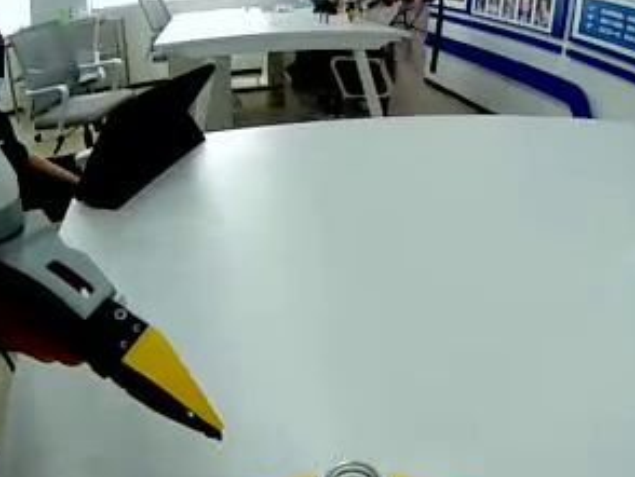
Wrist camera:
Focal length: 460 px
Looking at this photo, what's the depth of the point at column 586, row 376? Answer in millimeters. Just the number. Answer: 272
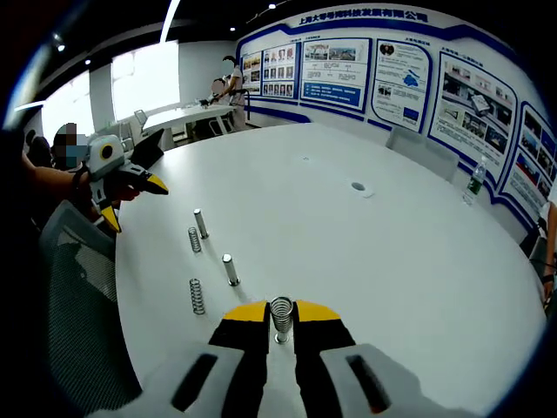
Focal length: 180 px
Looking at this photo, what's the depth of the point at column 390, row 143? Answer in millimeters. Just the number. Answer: 848
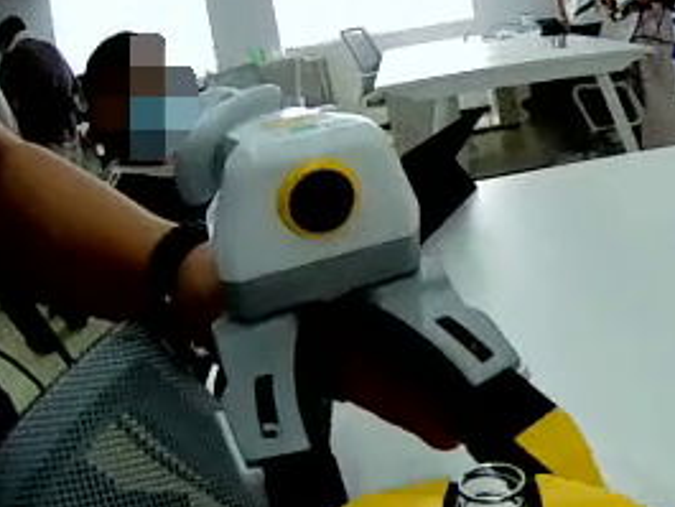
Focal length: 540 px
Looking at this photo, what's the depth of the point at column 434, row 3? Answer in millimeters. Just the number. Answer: 4289
